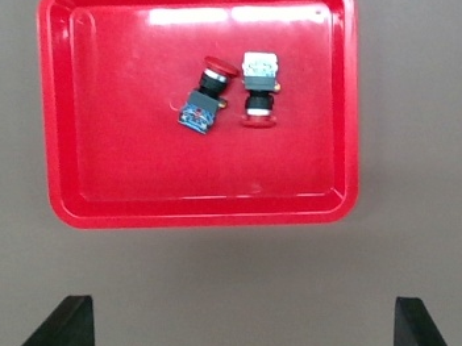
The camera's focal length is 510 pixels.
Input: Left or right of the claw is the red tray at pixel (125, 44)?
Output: Left, judging by the image.
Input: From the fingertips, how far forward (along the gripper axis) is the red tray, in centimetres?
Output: 40.1 cm from the fingertips.
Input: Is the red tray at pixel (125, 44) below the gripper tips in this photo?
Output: No.
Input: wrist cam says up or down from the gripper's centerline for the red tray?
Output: That's a move up.
